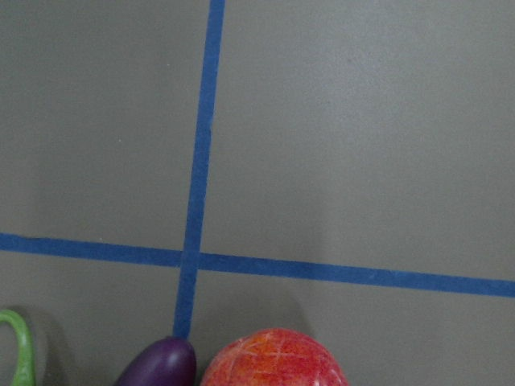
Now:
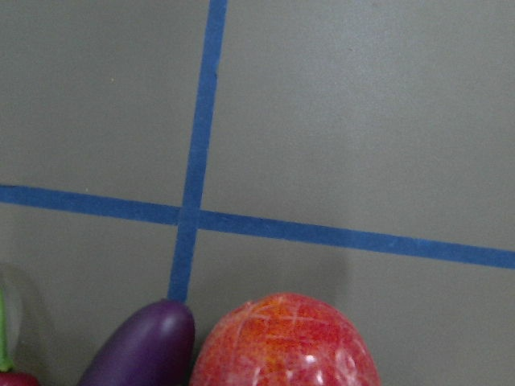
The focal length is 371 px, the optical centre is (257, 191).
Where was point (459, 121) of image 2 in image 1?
[429, 162]
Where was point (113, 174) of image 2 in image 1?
[123, 224]
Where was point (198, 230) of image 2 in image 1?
[198, 270]
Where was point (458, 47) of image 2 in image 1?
[426, 95]
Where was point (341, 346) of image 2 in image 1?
[318, 378]
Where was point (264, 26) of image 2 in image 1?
[251, 85]
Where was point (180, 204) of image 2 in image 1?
[182, 248]
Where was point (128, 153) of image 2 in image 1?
[135, 205]
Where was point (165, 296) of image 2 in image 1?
[170, 331]
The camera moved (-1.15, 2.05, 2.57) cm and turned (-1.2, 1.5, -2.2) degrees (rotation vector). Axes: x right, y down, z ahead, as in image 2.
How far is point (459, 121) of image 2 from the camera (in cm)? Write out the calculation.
In image 1: (429, 162)
Lens distortion: small
Without the rotation = (429, 162) rotated by (1.2, -1.5, 2.2) degrees = (419, 161)
Disparity in x = 419 - 459 = -40 px
Pixels from centre = 419 - 257 = 162 px
Depth = (focal length · move right - pixels from centre · move ahead) / disparity = (371 · (-1.15) - 162 · 2.57) / (-40) = (-426.65 - 416.34) / (-40) = -842.99 / (-40) = 21.1 cm
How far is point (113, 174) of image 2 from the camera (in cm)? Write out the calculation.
In image 1: (123, 224)
Lens distortion: small
Without the rotation = (123, 224) rotated by (1.2, -1.5, 2.2) degrees = (111, 211)
Disparity in y = 211 - 174 = 37 px
Pixels from centre = 211 - 191 = 20 px
Depth = (focal length · move down - pixels from centre · move ahead) / disparity = (371 · 2.05 - 20 · 2.57) / 37 = (760.55 - 51.4) / 37 = 709.15 / 37 = 19.2 cm
